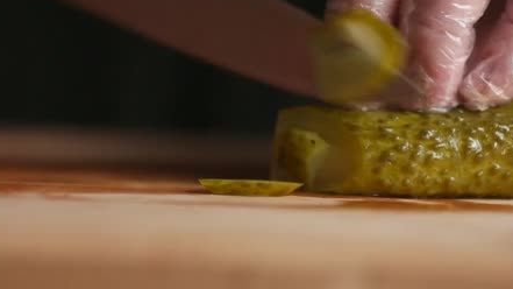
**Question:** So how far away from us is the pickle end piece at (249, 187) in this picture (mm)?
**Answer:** 321mm

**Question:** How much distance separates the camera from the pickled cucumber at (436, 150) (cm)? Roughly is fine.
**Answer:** 33cm

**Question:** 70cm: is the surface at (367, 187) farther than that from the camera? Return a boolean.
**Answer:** false

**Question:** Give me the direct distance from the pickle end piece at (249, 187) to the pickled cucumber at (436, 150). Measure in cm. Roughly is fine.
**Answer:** 5cm

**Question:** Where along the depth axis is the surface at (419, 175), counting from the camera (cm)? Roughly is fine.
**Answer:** 33cm

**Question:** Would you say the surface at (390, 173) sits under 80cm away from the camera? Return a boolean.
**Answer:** true

